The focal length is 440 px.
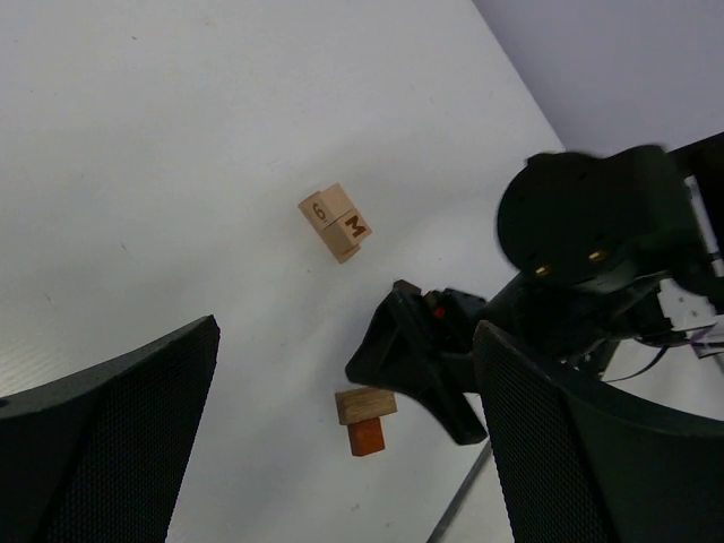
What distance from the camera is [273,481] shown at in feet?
1.197

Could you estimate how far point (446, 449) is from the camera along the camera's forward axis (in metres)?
0.470

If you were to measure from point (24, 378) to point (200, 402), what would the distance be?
24.1cm

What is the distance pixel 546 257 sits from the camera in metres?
0.185

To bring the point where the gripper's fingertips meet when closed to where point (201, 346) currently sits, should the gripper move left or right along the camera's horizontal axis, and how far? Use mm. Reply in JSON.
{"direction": "left", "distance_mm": 43}

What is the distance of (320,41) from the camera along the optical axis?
53.8 centimetres

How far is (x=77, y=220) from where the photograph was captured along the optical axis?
1.113ft

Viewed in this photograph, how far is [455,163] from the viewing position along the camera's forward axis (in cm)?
61.5

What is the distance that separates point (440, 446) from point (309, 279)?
22.5cm

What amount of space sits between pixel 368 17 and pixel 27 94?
0.431 meters

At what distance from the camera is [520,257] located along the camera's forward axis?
193 mm

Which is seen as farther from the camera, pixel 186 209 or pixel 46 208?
pixel 186 209

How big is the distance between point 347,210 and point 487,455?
0.317m

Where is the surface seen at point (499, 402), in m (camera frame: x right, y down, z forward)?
(0.038, 0.035, 0.120)

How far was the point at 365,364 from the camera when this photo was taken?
0.998ft

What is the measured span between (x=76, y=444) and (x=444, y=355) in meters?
0.207

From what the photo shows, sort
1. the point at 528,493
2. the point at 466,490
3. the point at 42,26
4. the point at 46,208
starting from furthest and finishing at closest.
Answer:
the point at 466,490 > the point at 42,26 > the point at 46,208 > the point at 528,493

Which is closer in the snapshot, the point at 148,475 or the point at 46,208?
the point at 148,475

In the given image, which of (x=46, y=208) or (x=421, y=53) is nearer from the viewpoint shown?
(x=46, y=208)

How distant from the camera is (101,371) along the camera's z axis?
0.318 feet

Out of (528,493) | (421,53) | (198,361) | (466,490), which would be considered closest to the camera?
(528,493)

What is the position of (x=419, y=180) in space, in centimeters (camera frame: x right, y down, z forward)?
(7.5, -12.0, 56.4)

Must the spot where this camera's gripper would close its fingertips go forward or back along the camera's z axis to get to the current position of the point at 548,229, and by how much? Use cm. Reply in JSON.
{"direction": "forward", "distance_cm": 3.6}

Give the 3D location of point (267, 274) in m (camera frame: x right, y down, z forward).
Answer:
(-0.087, 0.000, 0.414)

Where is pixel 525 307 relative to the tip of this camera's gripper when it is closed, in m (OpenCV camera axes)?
(0.099, 0.001, 0.100)

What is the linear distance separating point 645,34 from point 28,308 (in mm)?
874

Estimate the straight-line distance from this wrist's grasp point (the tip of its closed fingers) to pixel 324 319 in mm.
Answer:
287
